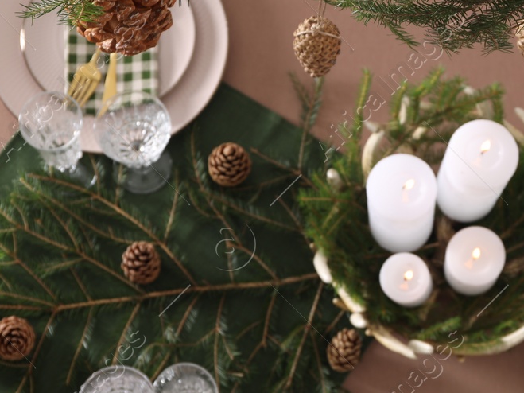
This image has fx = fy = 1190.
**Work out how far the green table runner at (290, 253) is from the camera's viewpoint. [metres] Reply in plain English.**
The range from the camera to the green table runner at (290, 253) is 1.36 meters.

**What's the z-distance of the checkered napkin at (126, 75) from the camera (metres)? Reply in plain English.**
The checkered napkin at (126, 75) lies at roughly 1.39 meters from the camera.

